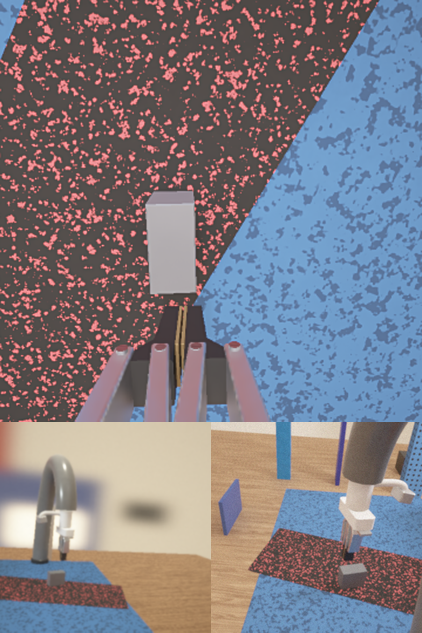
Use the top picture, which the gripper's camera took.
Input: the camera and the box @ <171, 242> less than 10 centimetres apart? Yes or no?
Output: No.
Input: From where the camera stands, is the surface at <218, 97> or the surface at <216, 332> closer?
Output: I'd say the surface at <218, 97>.
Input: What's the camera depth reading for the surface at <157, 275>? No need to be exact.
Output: 20 centimetres from the camera.
